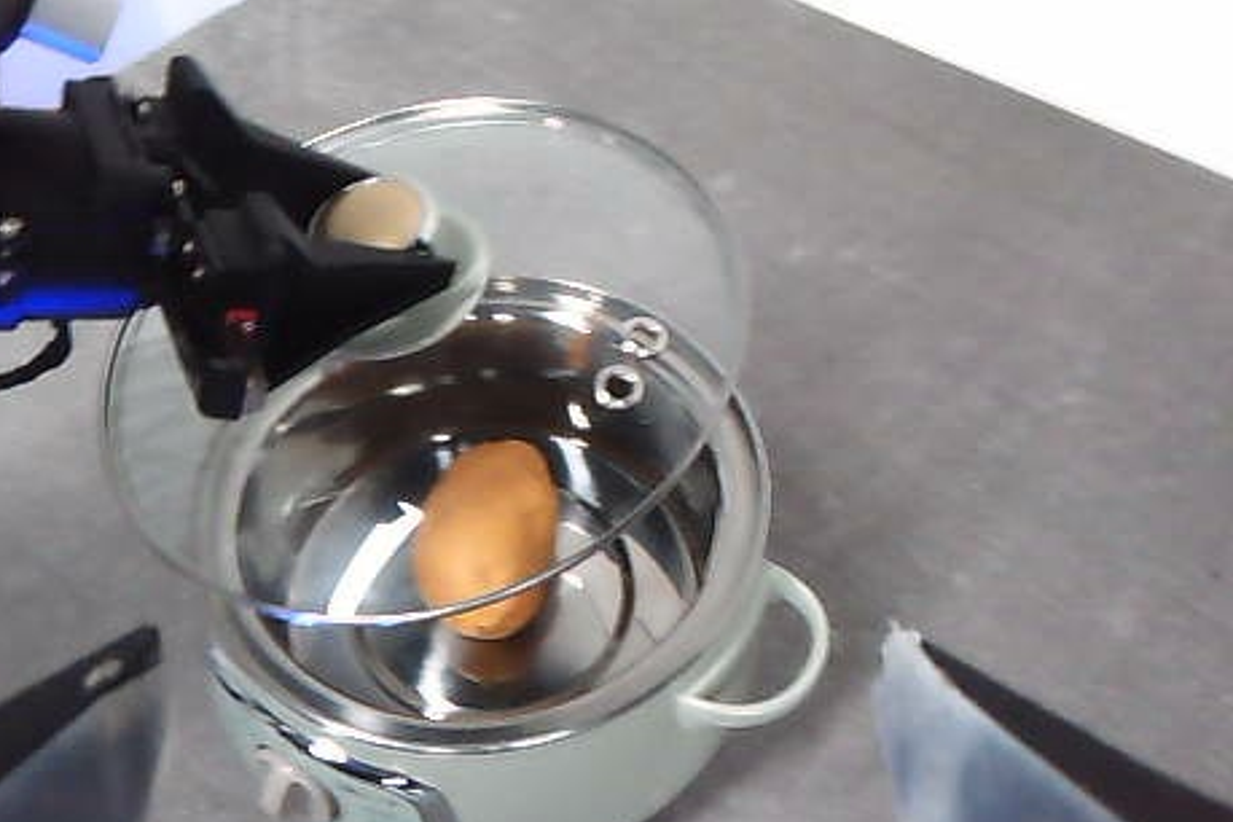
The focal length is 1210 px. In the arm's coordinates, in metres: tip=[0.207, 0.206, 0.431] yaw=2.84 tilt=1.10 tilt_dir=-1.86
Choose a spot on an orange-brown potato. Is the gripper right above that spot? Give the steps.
Orange-brown potato: at (492, 538)
Spot straight below the gripper: below the picture
Offset right in the picture ≈ -0.016 m
Offset up in the picture ≈ 0.237 m
Picture right, in the arm's axes = (cos(yaw), sin(yaw)) = (cos(2.84), sin(2.84)) = (-0.955, 0.297)
Picture up, in the arm's axes = (-sin(yaw), cos(yaw)) = (-0.297, -0.955)
Move = offset right · picture right + offset up · picture up = -0.016 · (-0.955, 0.297) + 0.237 · (-0.297, -0.955) = (-0.055, -0.231) m
Target = tip + move = (0.207, 0.206) + (-0.055, -0.231) = (0.152, -0.025) m
Length of the move = √((-0.055)² + (-0.231)²) = 0.237 m
Lined up (within 0.02 m)? 0.237 ≥ 0.02, so no
